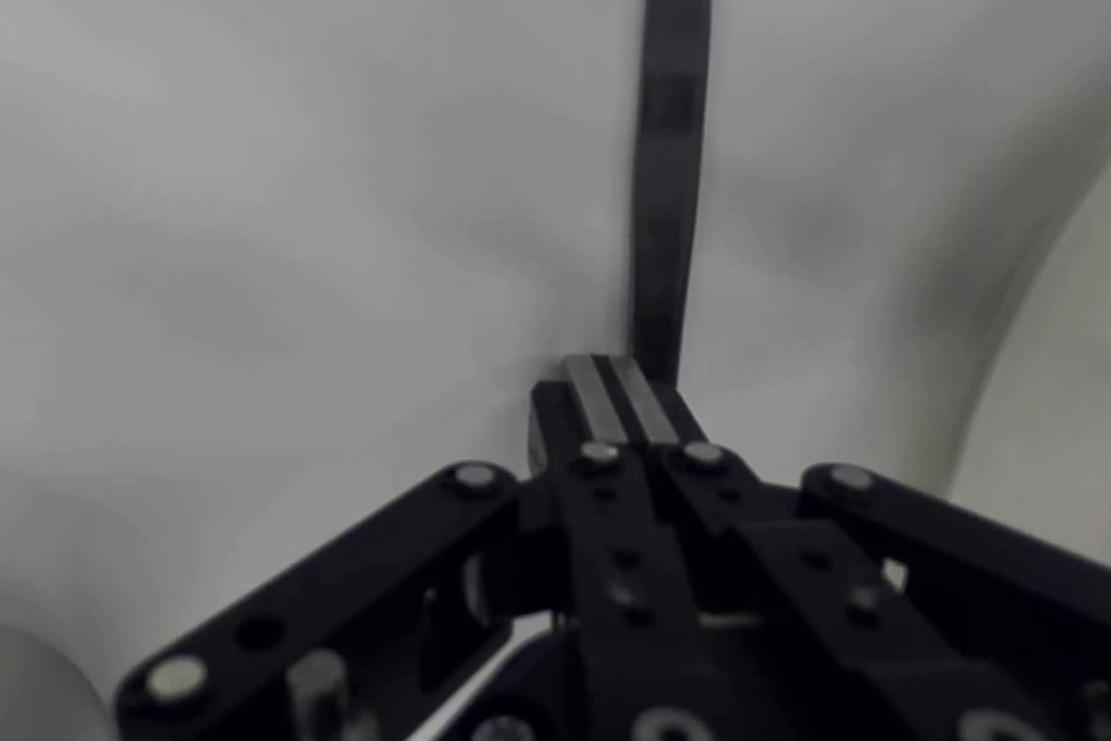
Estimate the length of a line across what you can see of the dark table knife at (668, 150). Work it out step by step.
Actual size ≈ 1.2 cm
Endpoints: (633, 148), (701, 153)
Size in pixels = √((701 − 633)² + (153 − 148)²) = 68 px
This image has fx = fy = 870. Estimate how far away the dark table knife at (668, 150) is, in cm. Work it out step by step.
Distance from the camera = focal length × actual size ÷ size in pixels = 870 × 1.2 ÷ 68 = 15.4 cm
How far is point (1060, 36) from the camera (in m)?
0.151
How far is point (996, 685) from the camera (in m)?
0.074
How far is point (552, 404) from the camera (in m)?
0.149
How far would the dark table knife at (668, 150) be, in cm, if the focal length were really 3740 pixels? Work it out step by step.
Distance from the camera = focal length × actual size ÷ size in pixels = 3740 × 1.2 ÷ 68 = 66.0 cm
